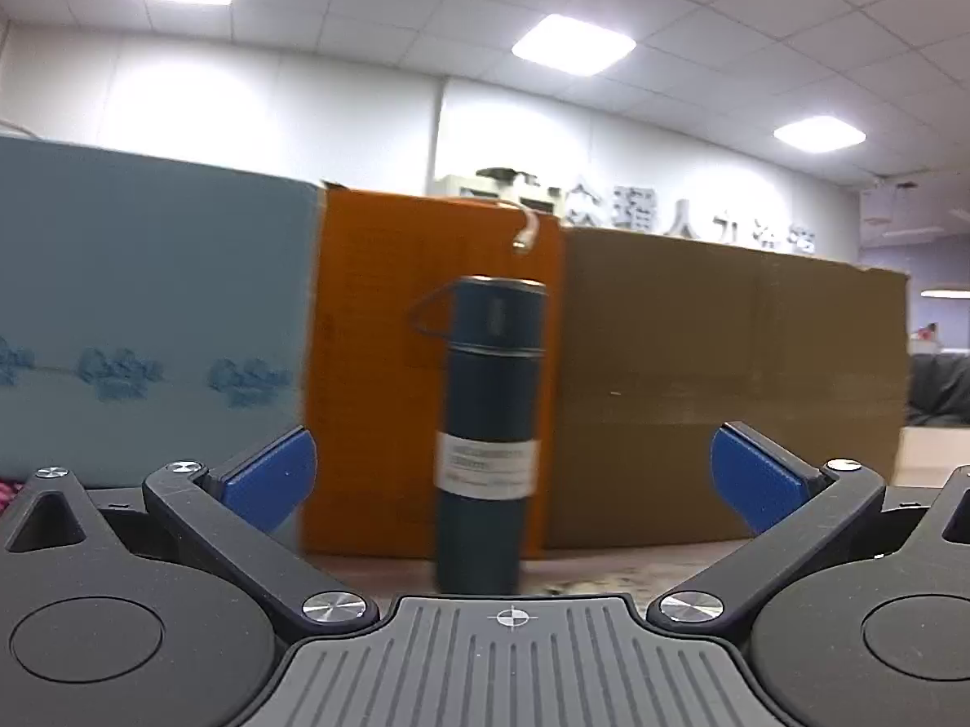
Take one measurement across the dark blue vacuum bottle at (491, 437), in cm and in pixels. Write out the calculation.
True span: about 6.3 cm
Opposite edges: (440, 434), (536, 440)
Apparent span = sqrt((536 - 440)^2 + (440 - 434)^2) = 96 px
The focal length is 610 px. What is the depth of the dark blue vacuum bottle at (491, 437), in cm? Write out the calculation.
Distance = focal length * true span / apparent span = 610 * 6.3 / 96 = 40.0 cm
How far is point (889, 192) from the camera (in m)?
5.36
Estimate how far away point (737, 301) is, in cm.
52.8
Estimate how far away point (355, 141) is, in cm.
392.9
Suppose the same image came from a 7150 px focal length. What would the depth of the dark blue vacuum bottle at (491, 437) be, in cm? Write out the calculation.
Distance = focal length * true span / apparent span = 7150 * 6.3 / 96 = 469.2 cm
